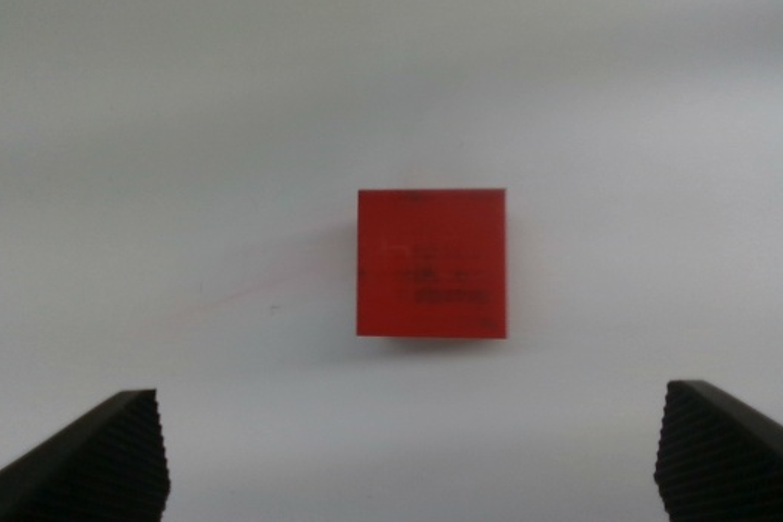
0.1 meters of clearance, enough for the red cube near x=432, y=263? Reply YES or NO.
YES
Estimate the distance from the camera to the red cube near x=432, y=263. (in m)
0.231 meters
